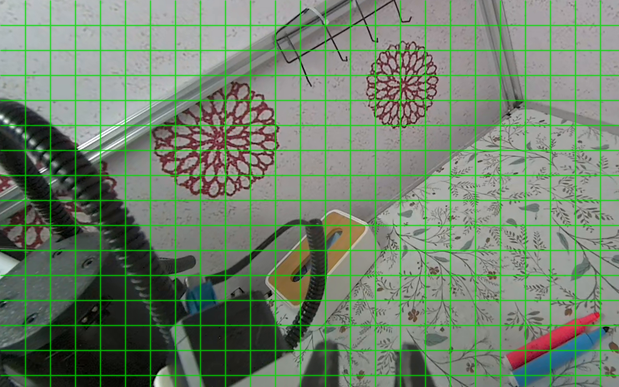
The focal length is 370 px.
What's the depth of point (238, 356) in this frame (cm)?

about 12.1 cm

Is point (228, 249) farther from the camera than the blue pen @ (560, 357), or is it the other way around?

point (228, 249)

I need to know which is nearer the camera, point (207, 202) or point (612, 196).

point (612, 196)

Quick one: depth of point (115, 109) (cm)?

about 63.2 cm

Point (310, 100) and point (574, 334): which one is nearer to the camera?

point (574, 334)

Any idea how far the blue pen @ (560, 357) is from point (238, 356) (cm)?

about 42.3 cm

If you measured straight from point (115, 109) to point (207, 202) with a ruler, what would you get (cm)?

about 20.7 cm

